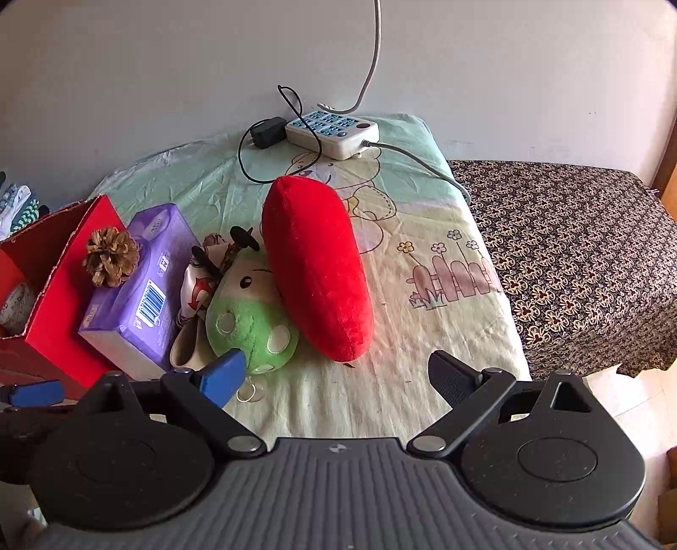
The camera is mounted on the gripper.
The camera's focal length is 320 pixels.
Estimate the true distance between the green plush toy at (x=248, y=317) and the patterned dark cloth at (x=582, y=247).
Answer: Roughly 56.6 centimeters in a straight line.
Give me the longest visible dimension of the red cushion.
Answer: 13.7 centimeters end to end.
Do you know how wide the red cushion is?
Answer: 6.2 centimeters or so.
